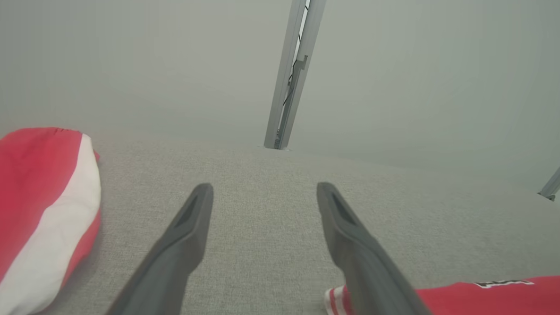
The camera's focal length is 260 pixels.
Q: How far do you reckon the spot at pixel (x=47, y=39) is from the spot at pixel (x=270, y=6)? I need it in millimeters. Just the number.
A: 508
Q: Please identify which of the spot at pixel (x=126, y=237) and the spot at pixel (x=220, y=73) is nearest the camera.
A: spot at pixel (x=126, y=237)
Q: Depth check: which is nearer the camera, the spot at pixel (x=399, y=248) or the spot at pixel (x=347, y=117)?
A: spot at pixel (x=399, y=248)
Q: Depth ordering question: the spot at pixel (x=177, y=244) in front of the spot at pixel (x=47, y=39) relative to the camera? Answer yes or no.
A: yes
